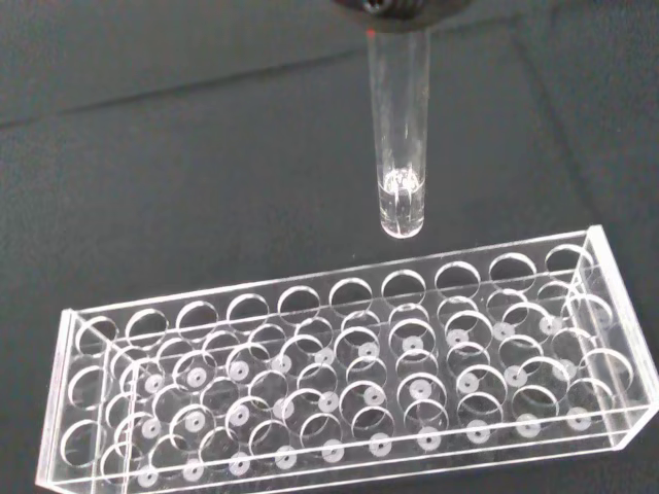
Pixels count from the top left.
Say the depth of the spot at pixel (592,135). I need it in inches.
15.3 inches.
What is the true 3D distance from the spot at pixel (499,126) to the spot at pixel (538,333) (inches)?
5.9 inches.
If I'm looking through this camera, how far away is the spot at pixel (499,126) (inches)?
16.0 inches.
I'd like the distance from the camera to the spot at pixel (334,95). I need it in inches.
17.5 inches.
In this picture, how far from the camera is the spot at pixel (586,211) (inches)?
14.3 inches.
Looking at this photo, what's the depth of the spot at pixel (223,273) (inches)?
15.2 inches.
Compute the depth of the spot at pixel (538,333) in camera coordinates. I need it in inches.
12.6 inches.
